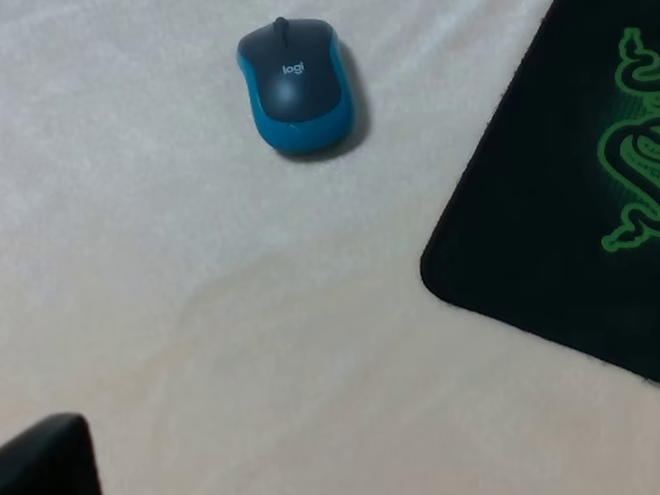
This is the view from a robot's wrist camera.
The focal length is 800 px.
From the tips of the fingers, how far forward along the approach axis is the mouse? I'd say 314 mm.
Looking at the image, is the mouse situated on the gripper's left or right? Left for the mouse.
